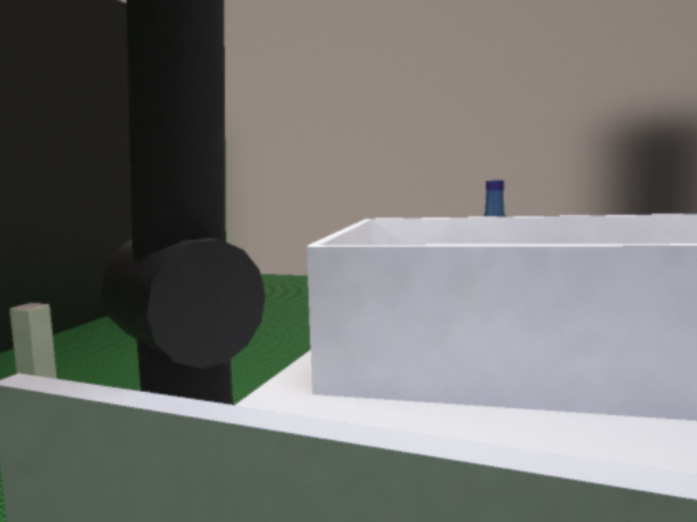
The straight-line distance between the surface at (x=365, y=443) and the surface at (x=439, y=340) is 34.4 centimetres.
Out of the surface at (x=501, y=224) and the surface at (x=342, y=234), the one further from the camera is the surface at (x=501, y=224).
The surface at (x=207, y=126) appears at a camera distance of 35.9 centimetres.
